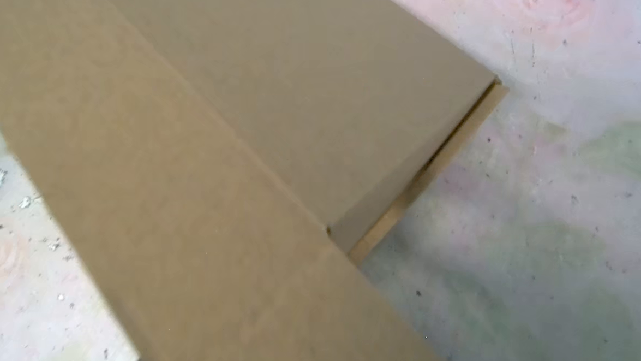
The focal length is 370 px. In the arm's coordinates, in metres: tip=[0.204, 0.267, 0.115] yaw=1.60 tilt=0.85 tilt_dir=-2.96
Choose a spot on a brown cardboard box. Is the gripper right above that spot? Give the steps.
Brown cardboard box: pixel (142, 26)
Spot straight below the gripper: (298, 323)
Error right in the image ≈ -0.030 m
Error up in the image ≈ 0.080 m
Image right, in the arm's axes = (cos(yaw), sin(yaw)) = (cos(1.60), sin(1.60)) = (-0.029, 1.000)
Image up, in the arm's axes = (-sin(yaw), cos(yaw)) = (-1.000, -0.029)
Move = error right × image right + error up × image up = -0.030 × (-0.029, 1.000) + 0.080 × (-1.000, -0.029) = (-0.079, -0.032) m
New position = tip + move = (0.204, 0.267) + (-0.079, -0.032) = (0.125, 0.235) m
Distance to move = √((-0.079)² + (-0.032)²) = 0.085 m
Lined up (within 0.02 m)? 0.085 ≥ 0.02, so no
